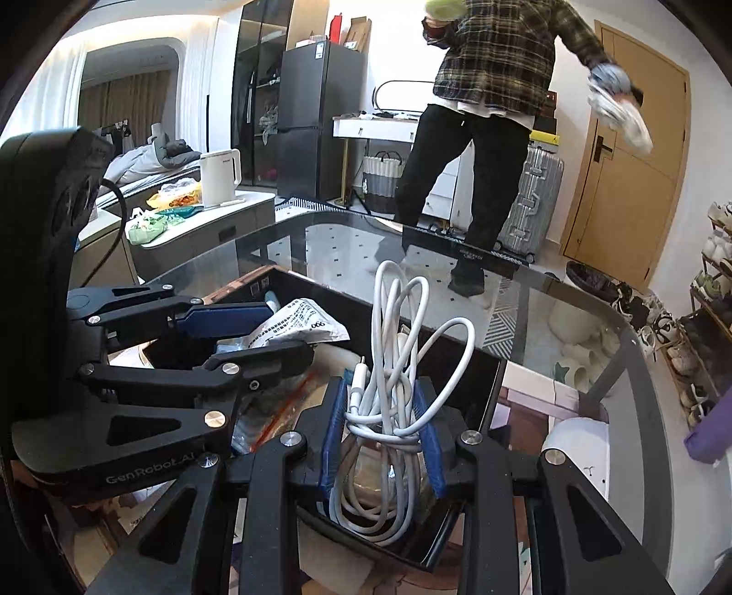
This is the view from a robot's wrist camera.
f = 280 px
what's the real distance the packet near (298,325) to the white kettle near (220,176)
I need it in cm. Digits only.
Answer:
107.0
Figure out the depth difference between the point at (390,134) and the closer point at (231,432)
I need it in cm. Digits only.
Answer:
156.3
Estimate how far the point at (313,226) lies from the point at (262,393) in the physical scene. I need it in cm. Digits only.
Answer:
43.8
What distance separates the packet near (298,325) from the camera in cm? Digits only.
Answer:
13.9
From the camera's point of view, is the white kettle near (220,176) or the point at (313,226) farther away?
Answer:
white kettle near (220,176)
